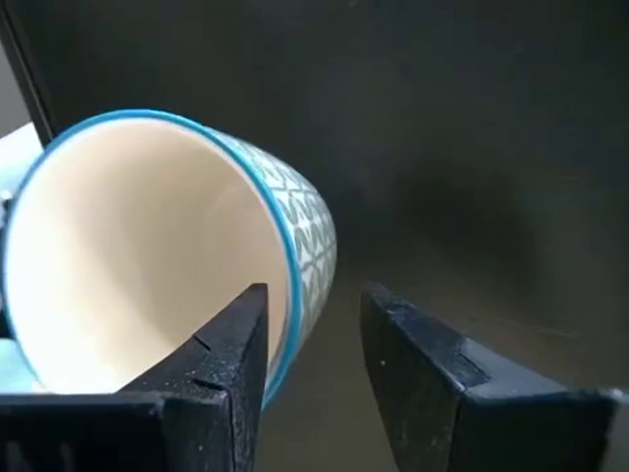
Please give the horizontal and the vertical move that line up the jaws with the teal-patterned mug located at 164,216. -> Left: 2.2 inches, then up: 0.3 inches.
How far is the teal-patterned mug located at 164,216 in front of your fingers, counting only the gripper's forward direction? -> About 2.2 inches.
